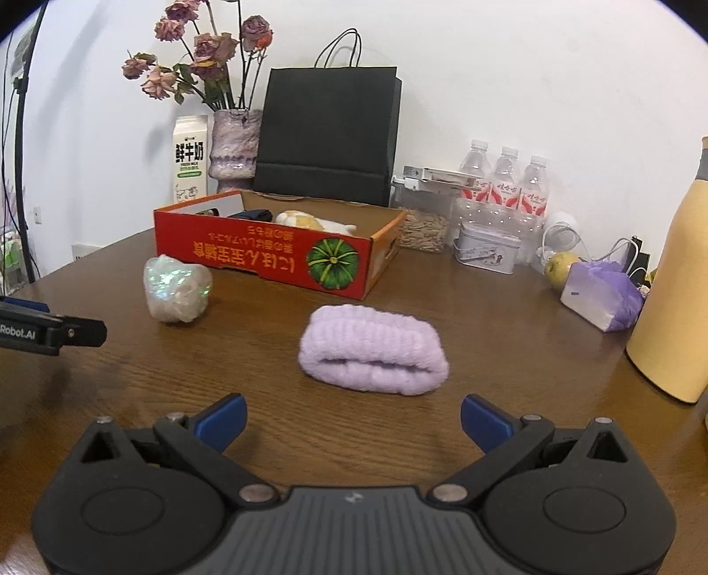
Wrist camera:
How far back from the lens is the spot at (336, 96)? 47.8 cm
The spot at (432, 116) is how far from the camera? 55.1 cm
I need to know: is the spot at (550, 433) over 5 cm from the camera? (yes/no) yes
